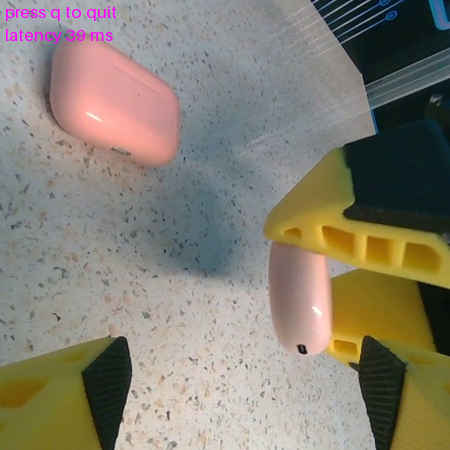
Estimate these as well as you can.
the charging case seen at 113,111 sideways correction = 52 millimeters to the left
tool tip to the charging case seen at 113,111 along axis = 77 millimeters
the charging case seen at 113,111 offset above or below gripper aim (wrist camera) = 48 millimeters up
